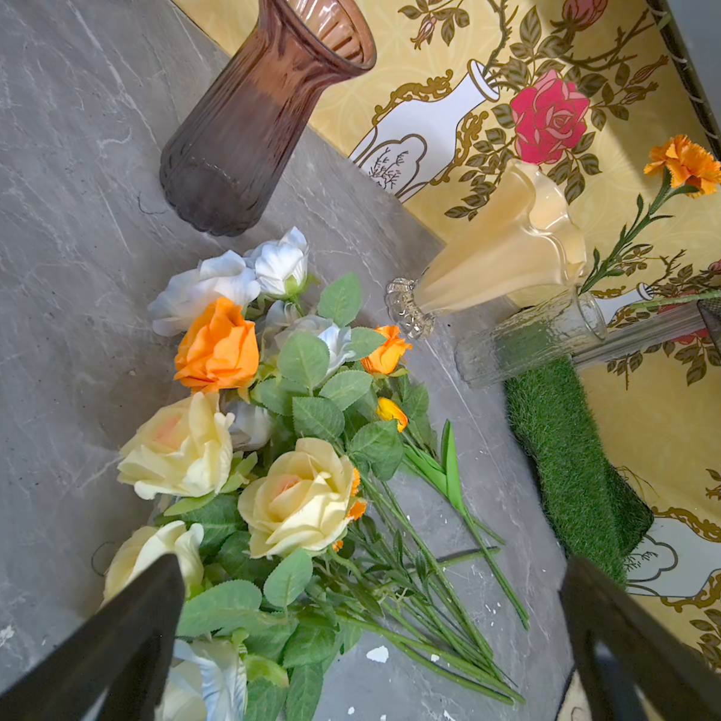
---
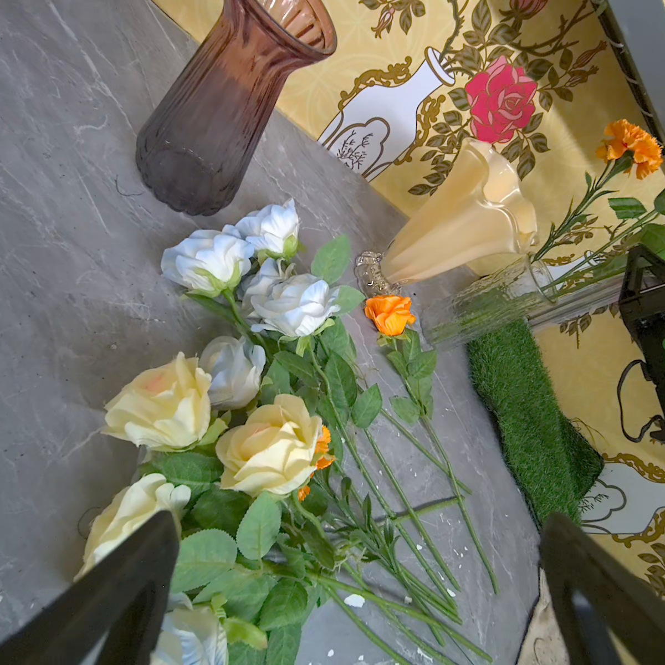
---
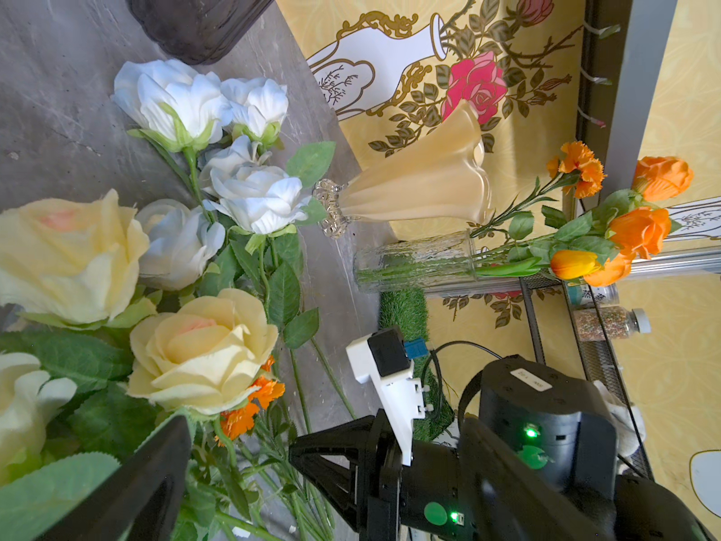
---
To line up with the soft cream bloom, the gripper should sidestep left.
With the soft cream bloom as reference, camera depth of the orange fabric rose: farther.
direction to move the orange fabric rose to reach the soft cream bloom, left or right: left
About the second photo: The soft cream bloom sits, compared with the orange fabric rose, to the left in the photo.
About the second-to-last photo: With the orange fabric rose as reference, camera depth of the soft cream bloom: closer.
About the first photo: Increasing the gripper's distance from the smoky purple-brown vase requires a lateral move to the right.
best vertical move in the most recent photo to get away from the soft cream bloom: down
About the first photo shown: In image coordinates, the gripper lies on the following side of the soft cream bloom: right.
